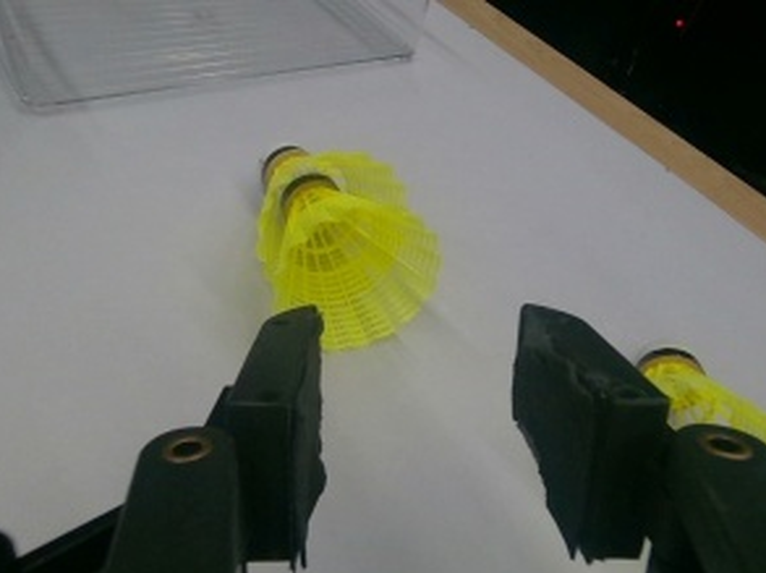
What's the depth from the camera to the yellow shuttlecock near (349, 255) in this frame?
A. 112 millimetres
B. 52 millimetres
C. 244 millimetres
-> C.
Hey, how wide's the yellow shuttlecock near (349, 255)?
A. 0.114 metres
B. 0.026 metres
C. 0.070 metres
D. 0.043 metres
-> C.
